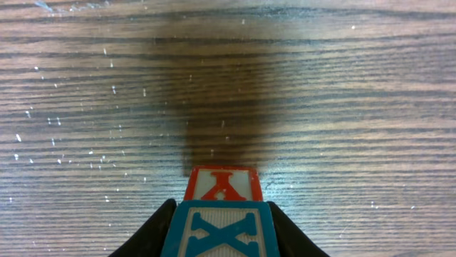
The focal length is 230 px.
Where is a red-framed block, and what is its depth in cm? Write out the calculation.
Pixel: (226, 183)
Edges: (188, 182), (259, 183)
Size in pixels = √((259 − 188)² + (183 − 182)²) = 71 px
Physical size ≈ 3.0 cm
Distance = focal length × physical size ÷ size in pixels = 230 × 3.0 ÷ 71 = 9.7 cm
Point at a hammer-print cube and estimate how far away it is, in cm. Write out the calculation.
Pixel: (217, 228)
Edges: (169, 228), (273, 228)
Size in pixels = 273 − 169 = 104 px
Physical size ≈ 3.1 cm
Distance = focal length × physical size ÷ size in pixels = 230 × 3.1 ÷ 104 = 6.9 cm
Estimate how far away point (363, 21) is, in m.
0.085
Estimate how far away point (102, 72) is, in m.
0.095
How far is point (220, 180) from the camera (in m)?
0.097
